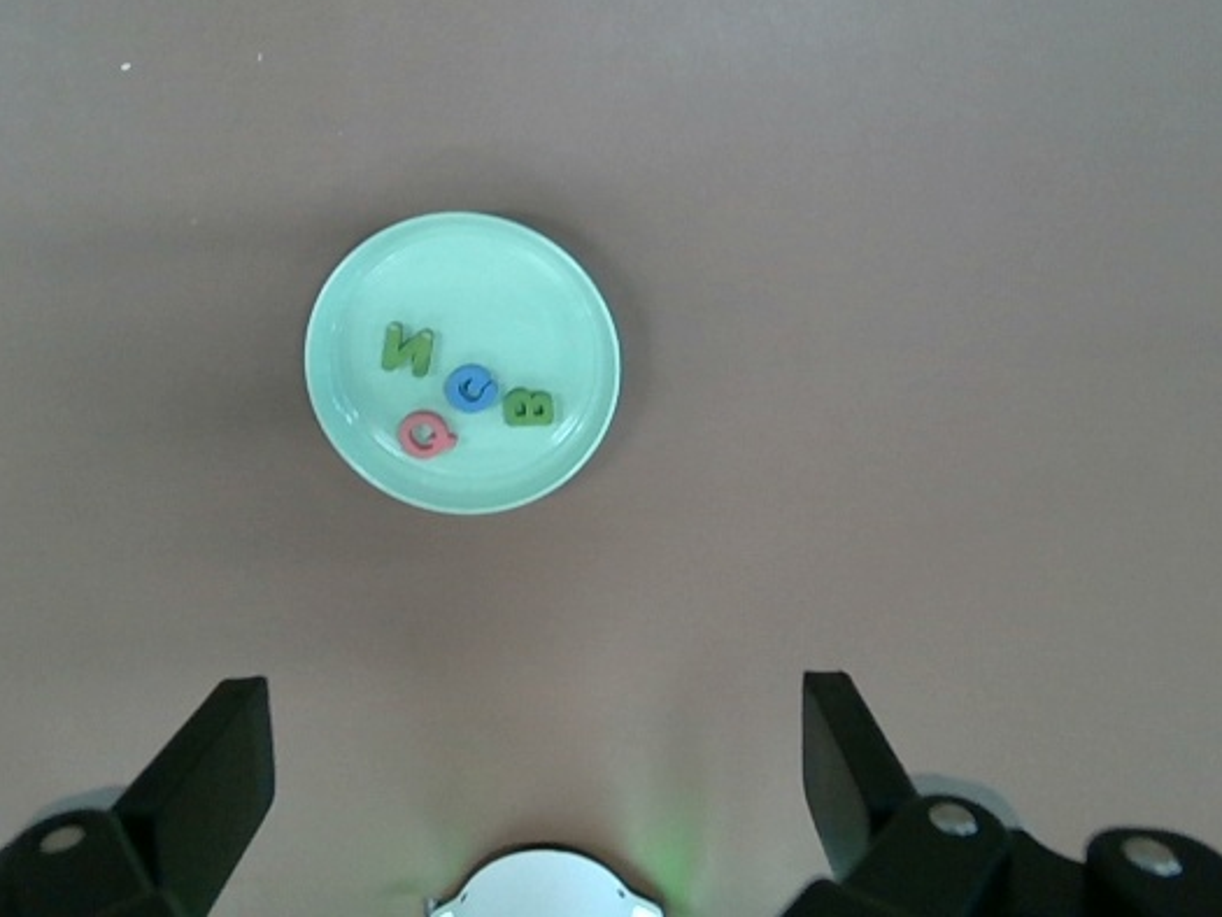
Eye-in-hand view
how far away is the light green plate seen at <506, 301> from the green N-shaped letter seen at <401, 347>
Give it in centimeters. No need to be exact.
7 centimeters.

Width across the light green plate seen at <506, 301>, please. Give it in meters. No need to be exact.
0.20 meters.

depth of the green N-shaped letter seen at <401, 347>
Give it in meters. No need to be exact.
0.58 meters.

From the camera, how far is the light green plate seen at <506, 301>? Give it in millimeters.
578 millimeters.

